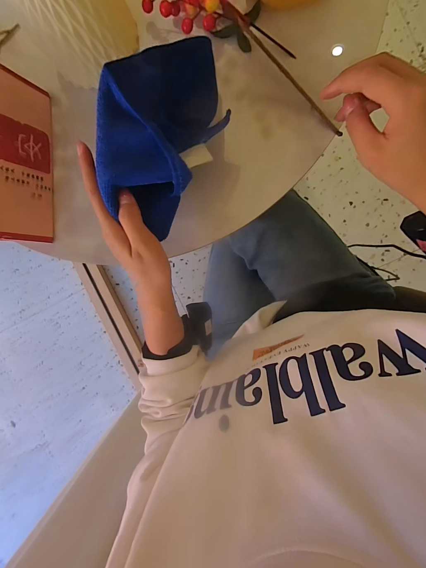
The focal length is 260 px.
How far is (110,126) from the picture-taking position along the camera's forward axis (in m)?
0.216

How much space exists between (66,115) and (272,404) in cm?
44.8

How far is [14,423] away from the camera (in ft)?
4.274

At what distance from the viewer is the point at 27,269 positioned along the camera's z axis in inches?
46.93

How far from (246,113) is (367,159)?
170 mm

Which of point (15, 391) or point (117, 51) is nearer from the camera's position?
point (117, 51)

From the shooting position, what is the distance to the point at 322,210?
100.6 cm

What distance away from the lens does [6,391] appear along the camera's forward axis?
129.4 cm

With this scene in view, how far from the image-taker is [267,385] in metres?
0.233

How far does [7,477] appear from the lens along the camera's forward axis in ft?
4.469

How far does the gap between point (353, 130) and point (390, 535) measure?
0.285m

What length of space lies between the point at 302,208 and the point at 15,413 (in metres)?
1.641

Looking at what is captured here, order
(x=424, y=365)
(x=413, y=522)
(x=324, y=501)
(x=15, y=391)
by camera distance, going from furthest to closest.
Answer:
1. (x=15, y=391)
2. (x=424, y=365)
3. (x=324, y=501)
4. (x=413, y=522)

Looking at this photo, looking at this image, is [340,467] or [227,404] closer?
[340,467]

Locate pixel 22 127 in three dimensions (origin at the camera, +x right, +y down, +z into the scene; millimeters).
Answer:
(-237, -195, 317)

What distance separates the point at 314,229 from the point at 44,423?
5.082ft

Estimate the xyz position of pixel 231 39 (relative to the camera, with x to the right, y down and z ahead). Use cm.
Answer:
(2.3, -30.3, 31.7)

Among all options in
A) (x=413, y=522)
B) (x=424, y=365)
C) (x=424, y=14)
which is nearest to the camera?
(x=413, y=522)

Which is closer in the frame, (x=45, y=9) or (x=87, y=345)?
(x=45, y=9)

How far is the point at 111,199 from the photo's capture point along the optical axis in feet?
0.736

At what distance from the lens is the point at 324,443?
0.584 ft

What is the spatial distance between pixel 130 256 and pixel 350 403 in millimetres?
216

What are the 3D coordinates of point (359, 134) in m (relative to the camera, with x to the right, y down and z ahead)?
(0.129, -0.131, 0.225)
